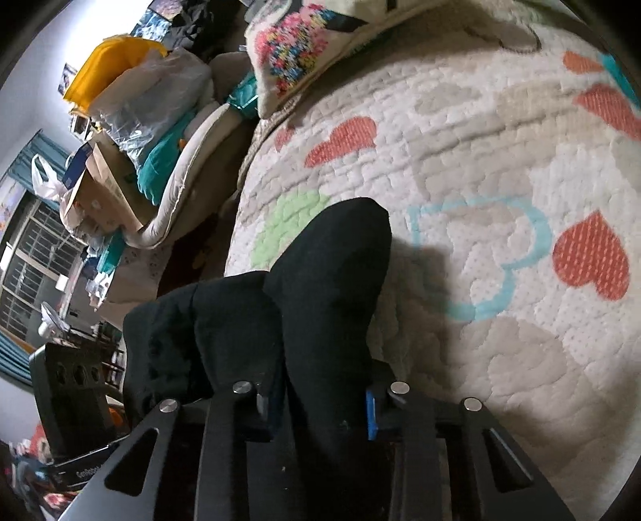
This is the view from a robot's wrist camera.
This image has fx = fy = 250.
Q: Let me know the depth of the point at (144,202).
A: 0.583 meters.
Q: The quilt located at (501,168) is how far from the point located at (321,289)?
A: 0.154 meters.
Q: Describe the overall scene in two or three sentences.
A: A black gripper with soft dark fingers is held over a bed with a pale, patterned quilted cover. Beside the bed is a cluttered pile of bags, boxes and fabric. A barred window with blue curtains is visible further back in the room.
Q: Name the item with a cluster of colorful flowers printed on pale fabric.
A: A cushion or pillow
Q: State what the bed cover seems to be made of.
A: Quilted fabric
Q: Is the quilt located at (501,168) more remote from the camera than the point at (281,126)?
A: No.
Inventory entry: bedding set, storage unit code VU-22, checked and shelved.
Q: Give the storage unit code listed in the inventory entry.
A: VU-22
